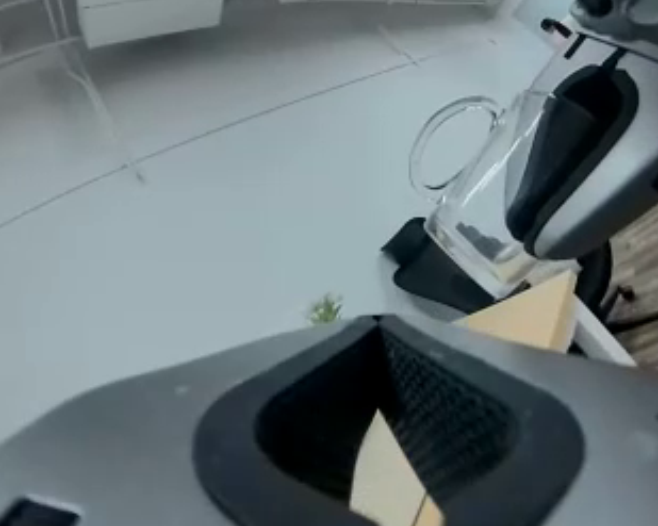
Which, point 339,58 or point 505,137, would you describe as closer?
point 505,137

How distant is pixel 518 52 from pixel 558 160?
5.436m

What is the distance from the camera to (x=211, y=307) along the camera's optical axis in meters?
1.303

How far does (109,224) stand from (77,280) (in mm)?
260

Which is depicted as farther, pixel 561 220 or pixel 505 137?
pixel 505 137

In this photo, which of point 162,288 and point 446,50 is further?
point 446,50

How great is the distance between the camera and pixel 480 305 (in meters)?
1.347

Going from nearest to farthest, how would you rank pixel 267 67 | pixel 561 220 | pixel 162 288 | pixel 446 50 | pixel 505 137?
pixel 561 220, pixel 505 137, pixel 162 288, pixel 267 67, pixel 446 50

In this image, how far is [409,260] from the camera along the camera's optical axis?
5.015 ft

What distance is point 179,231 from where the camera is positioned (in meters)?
1.351

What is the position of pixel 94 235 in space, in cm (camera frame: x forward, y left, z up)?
(121.7, 96.7, 6.0)

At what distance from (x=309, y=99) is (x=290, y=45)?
0.573 meters

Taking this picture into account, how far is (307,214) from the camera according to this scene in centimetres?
158.2

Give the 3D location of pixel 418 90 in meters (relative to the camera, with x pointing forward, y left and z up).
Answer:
(2.291, -0.731, 1.389)

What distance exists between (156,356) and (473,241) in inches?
50.94

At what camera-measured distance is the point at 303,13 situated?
7.149 ft

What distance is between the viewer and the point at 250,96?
1.704 meters

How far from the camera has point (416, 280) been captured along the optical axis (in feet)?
4.771

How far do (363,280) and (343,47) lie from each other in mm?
1894

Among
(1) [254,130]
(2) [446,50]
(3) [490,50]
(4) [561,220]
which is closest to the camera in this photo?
(4) [561,220]

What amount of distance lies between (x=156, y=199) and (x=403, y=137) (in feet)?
5.096

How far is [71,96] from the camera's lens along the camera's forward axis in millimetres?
1322

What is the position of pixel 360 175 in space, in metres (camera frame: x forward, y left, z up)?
(1.777, -0.179, 0.491)
